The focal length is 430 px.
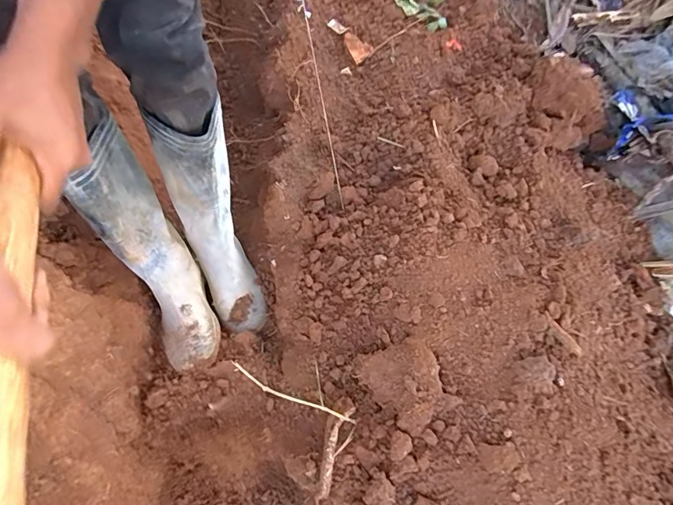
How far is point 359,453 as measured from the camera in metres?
0.58

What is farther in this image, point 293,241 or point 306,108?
point 306,108

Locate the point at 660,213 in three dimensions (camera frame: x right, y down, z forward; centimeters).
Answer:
(68.0, -8.0, 88.2)

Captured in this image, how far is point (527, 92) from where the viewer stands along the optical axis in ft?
2.88

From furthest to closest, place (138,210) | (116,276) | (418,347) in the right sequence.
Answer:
(116,276) → (138,210) → (418,347)

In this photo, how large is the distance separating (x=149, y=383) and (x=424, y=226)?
0.49 meters

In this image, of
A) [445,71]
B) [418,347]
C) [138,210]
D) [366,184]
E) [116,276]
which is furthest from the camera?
[445,71]

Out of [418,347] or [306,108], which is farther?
[306,108]

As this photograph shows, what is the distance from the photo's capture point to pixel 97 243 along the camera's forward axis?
0.71m

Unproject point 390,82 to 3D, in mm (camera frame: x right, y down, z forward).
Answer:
(116, -361, 940)

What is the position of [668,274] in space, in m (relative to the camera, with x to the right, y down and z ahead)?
(0.681, 0.046, 0.853)

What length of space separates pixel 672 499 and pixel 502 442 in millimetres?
284

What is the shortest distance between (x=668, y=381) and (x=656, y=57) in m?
0.70

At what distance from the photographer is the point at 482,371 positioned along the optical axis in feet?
1.90

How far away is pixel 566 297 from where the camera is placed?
63.6cm

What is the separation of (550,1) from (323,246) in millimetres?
958

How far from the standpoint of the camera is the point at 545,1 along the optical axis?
1.15m

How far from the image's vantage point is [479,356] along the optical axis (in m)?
0.59

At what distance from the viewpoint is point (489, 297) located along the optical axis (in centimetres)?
61.7

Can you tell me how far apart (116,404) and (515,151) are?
0.80m

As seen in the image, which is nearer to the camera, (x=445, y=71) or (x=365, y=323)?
(x=365, y=323)

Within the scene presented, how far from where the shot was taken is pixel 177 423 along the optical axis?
0.67 meters

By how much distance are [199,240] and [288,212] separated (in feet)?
0.52
